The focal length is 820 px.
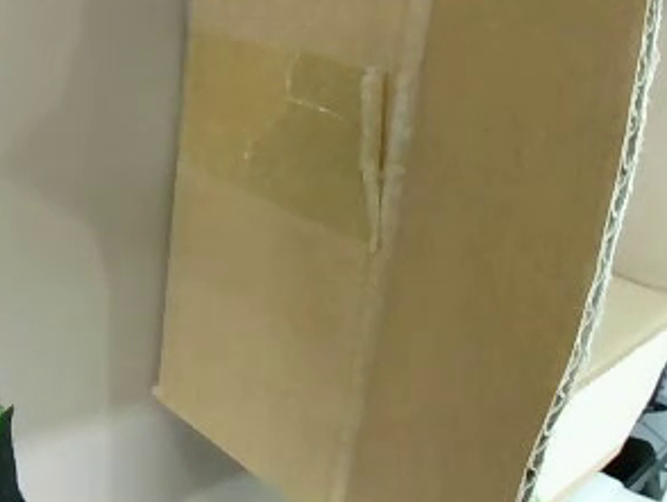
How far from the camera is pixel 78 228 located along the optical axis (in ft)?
0.907

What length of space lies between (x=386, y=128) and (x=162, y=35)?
0.101 metres

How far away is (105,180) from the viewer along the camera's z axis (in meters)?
0.278

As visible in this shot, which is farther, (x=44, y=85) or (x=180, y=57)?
(x=180, y=57)

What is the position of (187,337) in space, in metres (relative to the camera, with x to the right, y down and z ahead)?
(-0.055, 0.033, 0.308)

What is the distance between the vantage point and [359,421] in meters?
0.247

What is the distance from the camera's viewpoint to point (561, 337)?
0.136 metres

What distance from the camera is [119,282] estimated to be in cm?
29.8

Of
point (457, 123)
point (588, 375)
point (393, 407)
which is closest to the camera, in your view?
point (457, 123)

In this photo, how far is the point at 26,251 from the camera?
264 mm

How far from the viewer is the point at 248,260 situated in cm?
27.4

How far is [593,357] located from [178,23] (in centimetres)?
27.0

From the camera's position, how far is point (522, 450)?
0.135 metres

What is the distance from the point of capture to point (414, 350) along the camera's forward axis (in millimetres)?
206

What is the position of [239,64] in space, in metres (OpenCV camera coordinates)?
(-0.030, -0.060, 0.260)

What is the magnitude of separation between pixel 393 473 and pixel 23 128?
155 mm

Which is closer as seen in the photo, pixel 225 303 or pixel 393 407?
pixel 393 407

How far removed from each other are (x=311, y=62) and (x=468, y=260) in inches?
3.53

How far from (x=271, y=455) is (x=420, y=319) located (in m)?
0.106

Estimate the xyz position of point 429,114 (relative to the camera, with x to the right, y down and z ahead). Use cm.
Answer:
(2.4, -3.3, 20.2)

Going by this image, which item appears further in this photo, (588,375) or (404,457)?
(588,375)

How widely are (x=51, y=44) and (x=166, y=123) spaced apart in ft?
0.187

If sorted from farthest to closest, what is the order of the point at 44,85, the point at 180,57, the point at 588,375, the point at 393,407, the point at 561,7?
1. the point at 588,375
2. the point at 180,57
3. the point at 44,85
4. the point at 393,407
5. the point at 561,7
